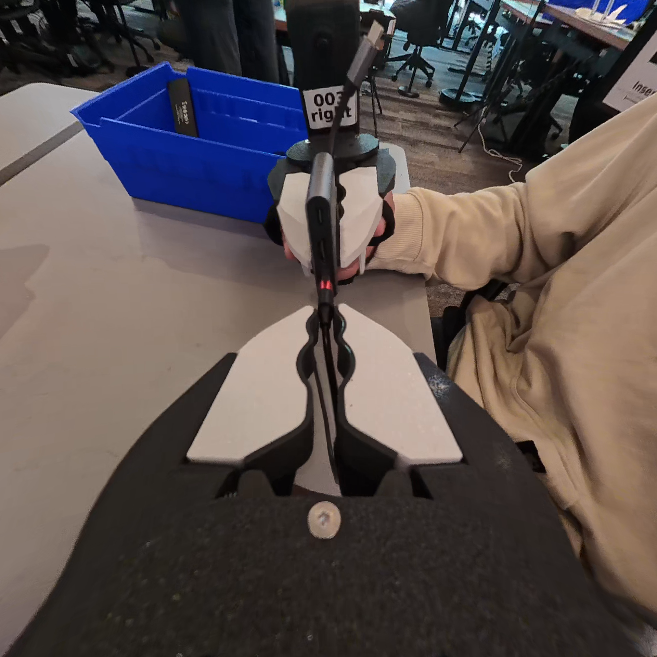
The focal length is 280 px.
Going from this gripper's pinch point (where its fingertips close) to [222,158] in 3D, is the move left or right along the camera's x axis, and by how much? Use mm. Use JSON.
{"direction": "left", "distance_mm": 119}

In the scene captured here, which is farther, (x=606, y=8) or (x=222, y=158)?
(x=606, y=8)

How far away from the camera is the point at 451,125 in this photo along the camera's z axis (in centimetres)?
270.6

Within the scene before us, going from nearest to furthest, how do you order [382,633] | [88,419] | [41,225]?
[382,633]
[88,419]
[41,225]

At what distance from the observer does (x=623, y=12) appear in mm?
1589

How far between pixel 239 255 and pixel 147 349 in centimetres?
15.4

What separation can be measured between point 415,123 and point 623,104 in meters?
2.611

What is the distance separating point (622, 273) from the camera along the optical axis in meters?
0.276

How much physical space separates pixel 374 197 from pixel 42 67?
11.616ft

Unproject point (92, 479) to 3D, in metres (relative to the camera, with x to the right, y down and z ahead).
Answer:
(-0.174, 0.112, 0.203)

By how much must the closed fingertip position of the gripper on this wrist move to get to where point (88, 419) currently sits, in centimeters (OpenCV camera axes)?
(-19.5, 8.4, 8.2)

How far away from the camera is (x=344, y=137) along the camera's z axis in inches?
8.82

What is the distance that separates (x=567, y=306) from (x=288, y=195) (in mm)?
337

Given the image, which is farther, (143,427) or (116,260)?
(116,260)

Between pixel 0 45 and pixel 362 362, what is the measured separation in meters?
3.507

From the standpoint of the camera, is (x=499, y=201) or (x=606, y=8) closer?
(x=499, y=201)

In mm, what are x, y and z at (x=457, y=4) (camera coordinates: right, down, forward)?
(1825, -4582, 3904)

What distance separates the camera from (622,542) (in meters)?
0.263

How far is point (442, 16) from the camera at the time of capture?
245.3 cm

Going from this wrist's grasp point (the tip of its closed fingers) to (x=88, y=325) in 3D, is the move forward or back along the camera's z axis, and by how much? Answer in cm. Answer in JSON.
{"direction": "forward", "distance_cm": 12.9}

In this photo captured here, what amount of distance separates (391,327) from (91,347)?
0.302 meters

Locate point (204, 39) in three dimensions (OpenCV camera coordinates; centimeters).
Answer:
(-49.0, -114.3, 108.9)

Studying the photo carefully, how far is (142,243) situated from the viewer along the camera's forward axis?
343mm

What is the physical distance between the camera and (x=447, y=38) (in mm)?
4413

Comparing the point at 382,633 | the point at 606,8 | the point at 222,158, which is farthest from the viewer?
the point at 606,8

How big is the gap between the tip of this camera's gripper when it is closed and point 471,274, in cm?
31.0

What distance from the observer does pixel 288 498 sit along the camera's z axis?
5.2cm
